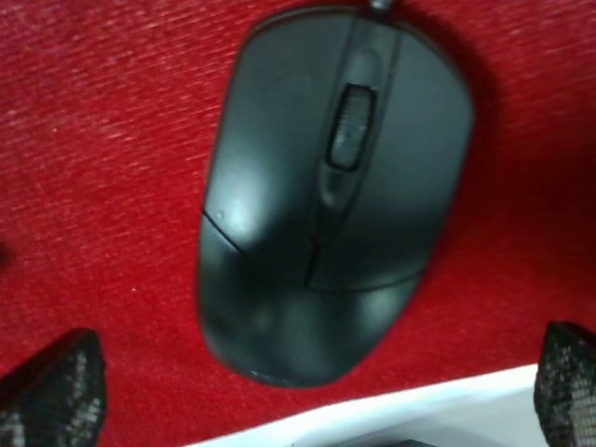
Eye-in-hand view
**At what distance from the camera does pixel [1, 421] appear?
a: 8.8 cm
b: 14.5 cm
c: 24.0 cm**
a

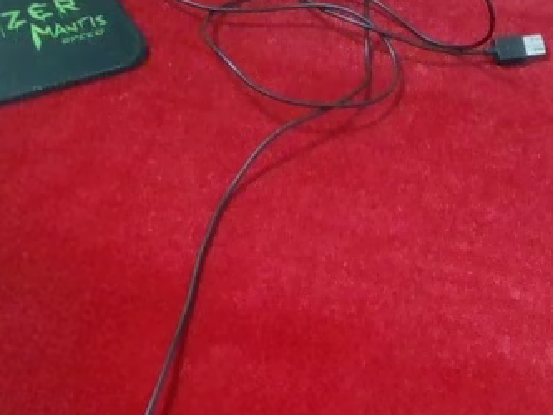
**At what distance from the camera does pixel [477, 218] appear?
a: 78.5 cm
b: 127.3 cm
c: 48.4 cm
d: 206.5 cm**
c

